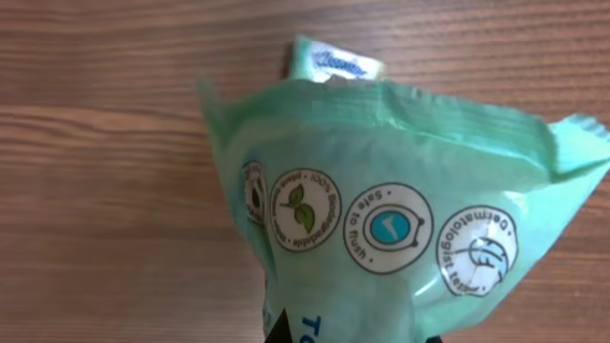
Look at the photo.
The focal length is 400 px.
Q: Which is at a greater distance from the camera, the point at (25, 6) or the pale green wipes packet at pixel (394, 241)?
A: The point at (25, 6).
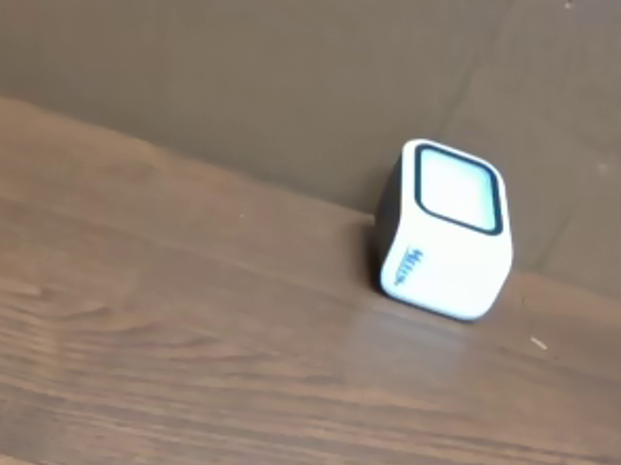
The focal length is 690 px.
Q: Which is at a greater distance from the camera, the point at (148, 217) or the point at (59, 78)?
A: The point at (59, 78).
